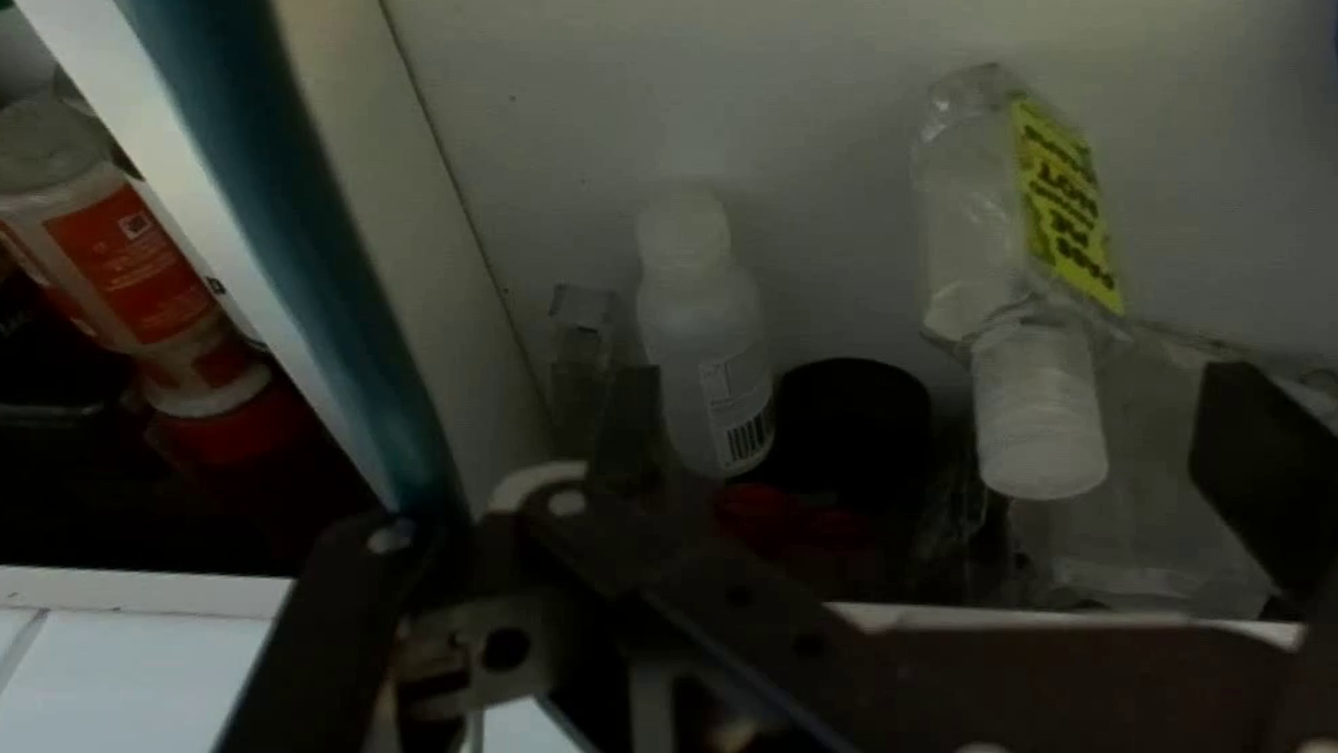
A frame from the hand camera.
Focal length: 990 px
Q: Quick one: tapping the yellow label at (1054, 163) to move it nearer the smaller whitish bottle at (700, 316). right or left side, as seen in the image?
(A) left
(B) right
A: (B)
Q: If only the left half of the picture were kept, would the yellow label at (1054, 163) be cropped out?
(A) no
(B) yes
A: (B)
